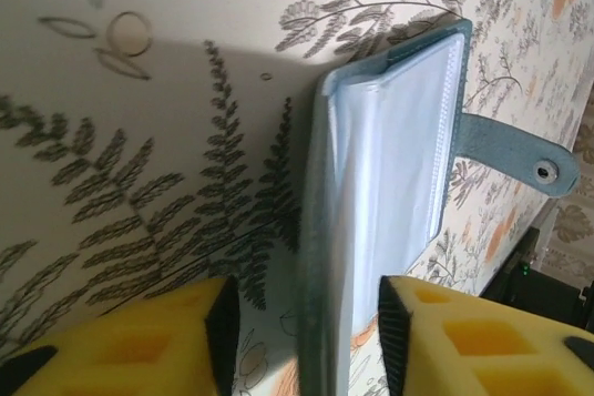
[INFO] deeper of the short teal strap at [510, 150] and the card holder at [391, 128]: short teal strap
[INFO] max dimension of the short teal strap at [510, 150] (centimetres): 4.6
